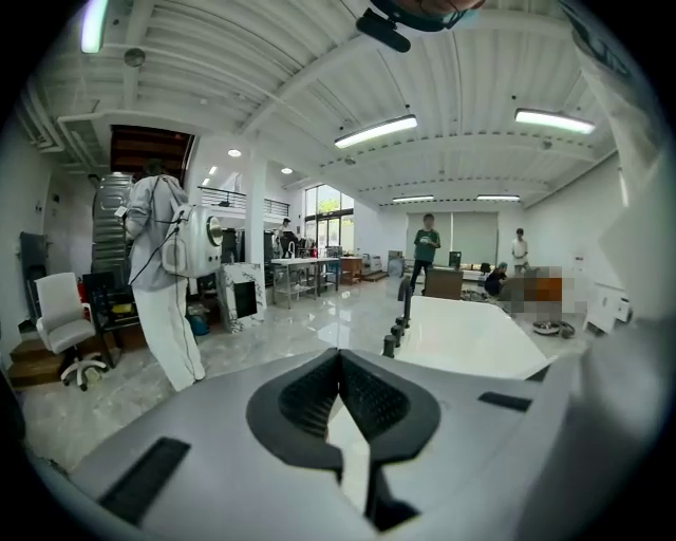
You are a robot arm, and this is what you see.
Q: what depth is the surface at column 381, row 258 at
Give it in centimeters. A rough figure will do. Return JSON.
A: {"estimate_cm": 595}
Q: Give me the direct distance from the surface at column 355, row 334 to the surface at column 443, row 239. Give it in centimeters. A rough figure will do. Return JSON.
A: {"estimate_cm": 522}
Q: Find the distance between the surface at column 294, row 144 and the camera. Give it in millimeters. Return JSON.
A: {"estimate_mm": 2454}
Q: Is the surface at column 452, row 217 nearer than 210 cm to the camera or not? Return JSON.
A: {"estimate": false}
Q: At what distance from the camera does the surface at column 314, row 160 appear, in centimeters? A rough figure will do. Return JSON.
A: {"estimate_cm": 307}
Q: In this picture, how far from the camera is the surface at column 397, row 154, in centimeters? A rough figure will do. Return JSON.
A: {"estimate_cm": 245}
